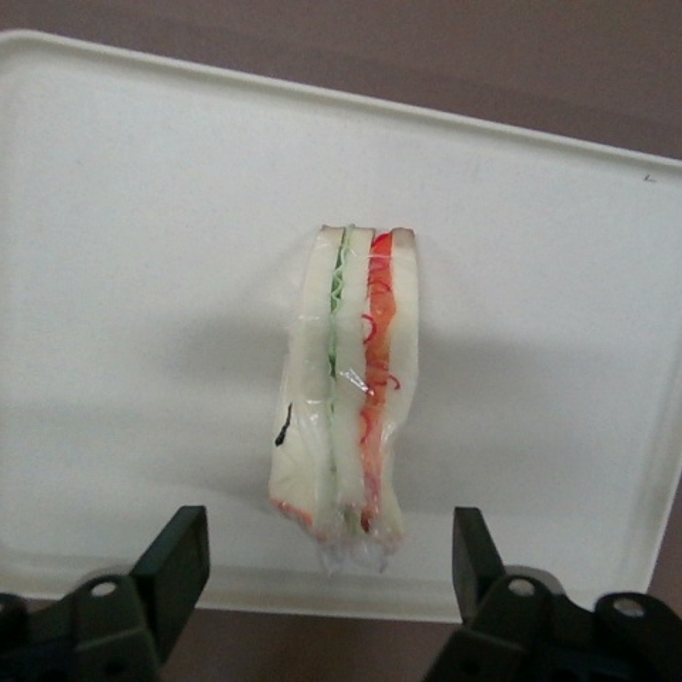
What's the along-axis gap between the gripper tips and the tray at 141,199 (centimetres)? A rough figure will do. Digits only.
11
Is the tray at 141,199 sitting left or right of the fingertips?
left
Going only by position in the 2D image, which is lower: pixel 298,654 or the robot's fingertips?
pixel 298,654
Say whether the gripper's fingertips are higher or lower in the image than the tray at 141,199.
lower
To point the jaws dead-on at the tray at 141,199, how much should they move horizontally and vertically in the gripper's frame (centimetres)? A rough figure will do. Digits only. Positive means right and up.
(-9, 10)
